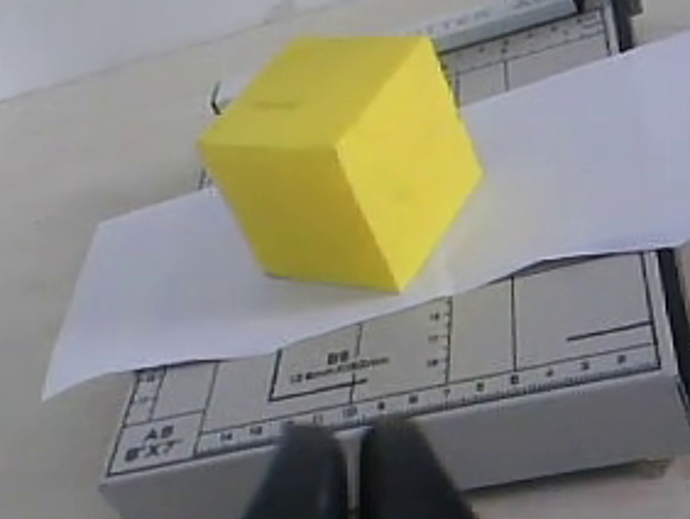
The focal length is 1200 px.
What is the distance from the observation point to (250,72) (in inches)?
23.17

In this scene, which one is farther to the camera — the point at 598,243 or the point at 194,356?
the point at 194,356

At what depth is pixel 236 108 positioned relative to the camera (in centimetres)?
39.6

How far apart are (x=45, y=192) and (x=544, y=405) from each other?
36.7 centimetres

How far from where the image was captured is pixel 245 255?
0.435m

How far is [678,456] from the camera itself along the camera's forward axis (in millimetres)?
345

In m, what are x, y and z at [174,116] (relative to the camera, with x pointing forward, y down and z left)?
(0.633, -0.076, 0.090)

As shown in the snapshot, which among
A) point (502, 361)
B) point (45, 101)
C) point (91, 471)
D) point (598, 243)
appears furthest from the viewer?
point (45, 101)

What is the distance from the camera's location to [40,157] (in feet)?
2.162

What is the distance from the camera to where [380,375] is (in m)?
0.361

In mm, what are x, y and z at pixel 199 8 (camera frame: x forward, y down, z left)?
(678, -142, 83)

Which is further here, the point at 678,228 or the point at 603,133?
the point at 603,133

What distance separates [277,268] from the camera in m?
0.413

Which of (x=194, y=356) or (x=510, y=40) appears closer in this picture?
(x=194, y=356)

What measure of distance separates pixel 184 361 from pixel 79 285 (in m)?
0.085

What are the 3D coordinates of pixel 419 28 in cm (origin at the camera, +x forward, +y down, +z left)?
(50.5, -9.8, -3.2)

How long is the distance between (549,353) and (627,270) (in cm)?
3.7

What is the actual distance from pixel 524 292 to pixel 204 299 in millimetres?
120

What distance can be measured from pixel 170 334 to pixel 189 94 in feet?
0.845

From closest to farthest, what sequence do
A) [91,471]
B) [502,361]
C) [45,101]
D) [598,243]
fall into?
[502,361], [598,243], [91,471], [45,101]

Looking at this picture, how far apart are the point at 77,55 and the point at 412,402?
0.434m

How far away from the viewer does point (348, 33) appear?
0.630 meters

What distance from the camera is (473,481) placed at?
1.163 ft
